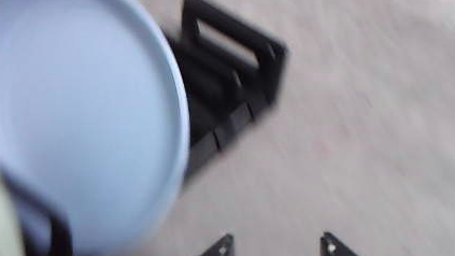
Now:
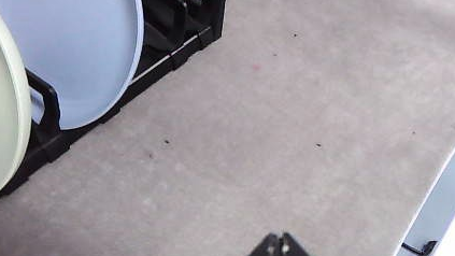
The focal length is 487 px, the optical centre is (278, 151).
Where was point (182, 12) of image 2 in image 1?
[232, 82]
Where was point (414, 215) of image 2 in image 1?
out of view
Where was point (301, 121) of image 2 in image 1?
[386, 223]
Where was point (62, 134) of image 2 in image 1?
out of view
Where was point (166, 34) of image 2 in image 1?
[209, 107]
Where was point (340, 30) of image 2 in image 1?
[422, 92]
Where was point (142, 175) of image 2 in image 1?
out of view
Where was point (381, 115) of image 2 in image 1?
out of view
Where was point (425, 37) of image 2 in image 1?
out of view
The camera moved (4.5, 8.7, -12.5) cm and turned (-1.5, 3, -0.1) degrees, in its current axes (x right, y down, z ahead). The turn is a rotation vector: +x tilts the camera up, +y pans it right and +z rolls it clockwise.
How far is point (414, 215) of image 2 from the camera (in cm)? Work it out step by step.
Same point in image 1: out of view, so can't triangulate
Depth ≈ 50.5 cm
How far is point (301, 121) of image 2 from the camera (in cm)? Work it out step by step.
Same point in image 1: (386, 223)
Lens distortion: small
With the camera's turn undone = (386, 223) rotated by (1.5, -3, 0.1) degrees = (359, 210)
Disparity in y = 210 - 121 = 89 px
Pixels from centre = 210 - 151 = 59 px
Depth = (focal length * move down - pixels from centre * move ahead) / disparity = (487 * 8.7 - 59 * (-12.5)) / 89 = (4236.9 - (-737.5)) / 89 = 4974.4 / 89 = 55.9 cm
